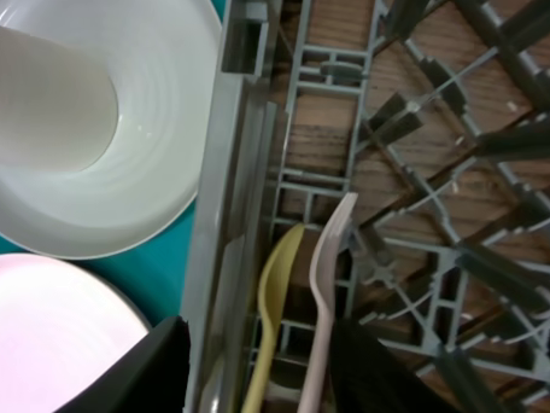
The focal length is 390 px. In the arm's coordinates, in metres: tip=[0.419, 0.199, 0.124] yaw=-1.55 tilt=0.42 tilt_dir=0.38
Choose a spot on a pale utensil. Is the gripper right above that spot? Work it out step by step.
Pale utensil: at (276, 273)
Going straight down, the gripper lands at: (289, 257)
Offset right in the picture: about -0.006 m
Offset up in the picture: about -0.007 m
Picture right, in the arm's axes = (cos(yaw), sin(yaw)) = (cos(-1.55), sin(-1.55)) = (0.021, -1.000)
Picture up, in the arm's axes = (-sin(yaw), cos(yaw)) = (1.000, 0.021)
Move = offset right * picture right + offset up * picture up = -0.006 * (0.021, -1.000) + (-0.007) * (1.000, 0.021) = (-0.007, 0.006) m
Target = tip + move = (0.419, 0.199) + (-0.007, 0.006) = (0.412, 0.205) m
Distance to move = sqrt((-0.007)^2 + 0.006^2) = 0.009 m
Lined up (within 0.02 m)? 0.009 < 0.02, so yes
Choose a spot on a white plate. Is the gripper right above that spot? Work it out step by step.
White plate: at (142, 24)
Going straight down, the gripper lands at: (289, 257)
Offset right in the picture: about -0.088 m
Offset up in the picture: about 0.127 m
Picture right, in the arm's axes = (cos(yaw), sin(yaw)) = (cos(-1.55), sin(-1.55)) = (0.021, -1.000)
Picture up, in the arm's axes = (-sin(yaw), cos(yaw)) = (1.000, 0.021)
Move = offset right * picture right + offset up * picture up = -0.088 * (0.021, -1.000) + 0.127 * (1.000, 0.021) = (0.125, 0.091) m
Target = tip + move = (0.419, 0.199) + (0.125, 0.091) = (0.544, 0.290) m
Distance to move = sqrt(0.125^2 + 0.091^2) = 0.155 m
Lined up (within 0.02 m)? 0.155 >= 0.02, so no
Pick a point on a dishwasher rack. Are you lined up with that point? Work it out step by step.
Dishwasher rack: at (507, 360)
Going straight down, the gripper lands at: (289, 257)
Offset right in the picture: about 0.107 m
Offset up in the picture: about -0.049 m
Picture right, in the arm's axes = (cos(yaw), sin(yaw)) = (cos(-1.55), sin(-1.55)) = (0.021, -1.000)
Picture up, in the arm's axes = (-sin(yaw), cos(yaw)) = (1.000, 0.021)
Move = offset right * picture right + offset up * picture up = 0.107 * (0.021, -1.000) + (-0.049) * (1.000, 0.021) = (-0.047, -0.108) m
Target = tip + move = (0.419, 0.199) + (-0.047, -0.108) = (0.372, 0.091) m
Distance to move = sqrt((-0.047)^2 + (-0.108)^2) = 0.118 m
Lined up (within 0.02 m)? 0.118 >= 0.02, so no
